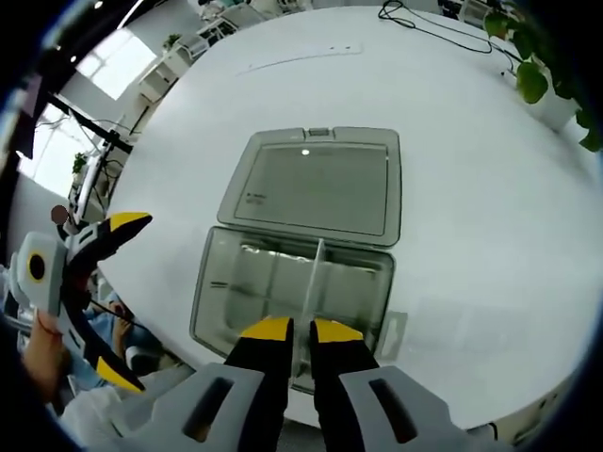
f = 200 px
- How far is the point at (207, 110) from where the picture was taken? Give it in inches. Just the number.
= 13.2
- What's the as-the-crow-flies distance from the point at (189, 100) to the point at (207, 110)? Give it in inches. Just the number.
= 6.5
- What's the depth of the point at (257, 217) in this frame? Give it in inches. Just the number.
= 7.2
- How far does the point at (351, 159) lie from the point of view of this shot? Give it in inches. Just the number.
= 7.0
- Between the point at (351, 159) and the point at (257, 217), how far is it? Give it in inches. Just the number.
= 4.2
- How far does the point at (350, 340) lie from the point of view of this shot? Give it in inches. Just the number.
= 3.2
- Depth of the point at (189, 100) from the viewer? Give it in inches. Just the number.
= 15.8
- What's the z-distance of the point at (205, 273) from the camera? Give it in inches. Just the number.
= 6.7
